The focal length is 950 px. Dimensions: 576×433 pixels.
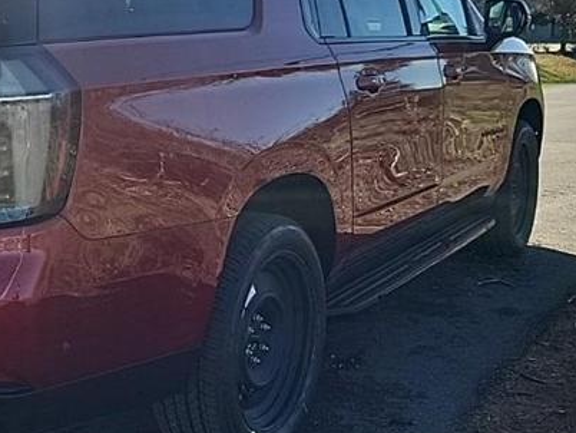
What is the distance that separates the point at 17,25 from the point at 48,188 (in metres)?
0.42

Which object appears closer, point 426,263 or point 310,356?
point 310,356

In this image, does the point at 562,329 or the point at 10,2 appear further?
the point at 562,329

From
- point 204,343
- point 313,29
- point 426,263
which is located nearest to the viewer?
point 204,343

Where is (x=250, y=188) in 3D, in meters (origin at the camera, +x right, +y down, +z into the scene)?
(-0.13, -0.09, 3.08)

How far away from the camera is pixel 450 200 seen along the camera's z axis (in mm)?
5199

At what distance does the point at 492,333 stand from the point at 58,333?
3.14 meters

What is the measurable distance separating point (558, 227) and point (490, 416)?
4018mm

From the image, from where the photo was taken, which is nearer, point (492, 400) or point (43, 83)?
point (43, 83)

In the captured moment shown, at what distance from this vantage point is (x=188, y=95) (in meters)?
2.78

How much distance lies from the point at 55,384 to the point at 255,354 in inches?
46.3

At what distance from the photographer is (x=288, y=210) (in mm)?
3509

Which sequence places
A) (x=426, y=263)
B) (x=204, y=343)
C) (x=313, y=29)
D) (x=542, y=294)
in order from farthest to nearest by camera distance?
1. (x=542, y=294)
2. (x=426, y=263)
3. (x=313, y=29)
4. (x=204, y=343)

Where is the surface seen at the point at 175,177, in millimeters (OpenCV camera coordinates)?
(-324, -114, 2712)

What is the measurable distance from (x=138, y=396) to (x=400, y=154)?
206cm

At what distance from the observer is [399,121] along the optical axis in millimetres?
4320

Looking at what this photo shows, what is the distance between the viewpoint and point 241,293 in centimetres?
310

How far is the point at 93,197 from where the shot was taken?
2411mm

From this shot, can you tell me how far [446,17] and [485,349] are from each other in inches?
69.9

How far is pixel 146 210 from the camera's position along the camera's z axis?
260 centimetres

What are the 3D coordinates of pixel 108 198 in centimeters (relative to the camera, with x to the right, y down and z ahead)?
(-47, -5, 246)

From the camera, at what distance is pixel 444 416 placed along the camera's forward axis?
3.95m

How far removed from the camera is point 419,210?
476cm
